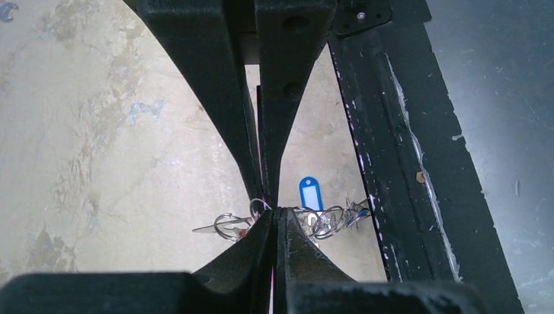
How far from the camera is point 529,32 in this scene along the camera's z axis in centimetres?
33.7

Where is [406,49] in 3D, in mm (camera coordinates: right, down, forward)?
(152, -126, 374)

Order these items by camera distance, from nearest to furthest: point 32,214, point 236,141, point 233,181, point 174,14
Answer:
point 174,14
point 236,141
point 233,181
point 32,214

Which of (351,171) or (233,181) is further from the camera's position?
(233,181)

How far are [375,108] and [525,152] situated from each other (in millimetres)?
157

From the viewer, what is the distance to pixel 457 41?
35.8cm

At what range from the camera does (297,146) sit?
1.278 feet

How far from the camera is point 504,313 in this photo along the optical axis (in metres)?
0.286

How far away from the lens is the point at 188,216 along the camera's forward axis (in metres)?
0.407

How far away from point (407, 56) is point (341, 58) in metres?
0.078

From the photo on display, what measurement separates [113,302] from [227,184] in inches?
14.72

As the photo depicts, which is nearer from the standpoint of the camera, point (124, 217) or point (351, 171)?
point (351, 171)

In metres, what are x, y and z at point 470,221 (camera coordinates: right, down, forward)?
(0.192, 0.064, 0.312)

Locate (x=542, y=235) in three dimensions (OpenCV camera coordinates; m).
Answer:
(0.252, 0.074, 0.291)

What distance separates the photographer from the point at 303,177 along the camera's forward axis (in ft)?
1.238

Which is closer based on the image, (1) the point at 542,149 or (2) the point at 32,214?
(1) the point at 542,149

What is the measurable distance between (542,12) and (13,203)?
724mm

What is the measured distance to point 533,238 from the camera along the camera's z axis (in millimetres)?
293

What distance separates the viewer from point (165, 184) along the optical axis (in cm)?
42.7

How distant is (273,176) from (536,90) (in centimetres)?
33.0

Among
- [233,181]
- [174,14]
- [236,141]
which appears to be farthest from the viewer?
[233,181]

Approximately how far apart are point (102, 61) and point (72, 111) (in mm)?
88

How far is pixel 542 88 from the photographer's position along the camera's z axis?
12.61 inches
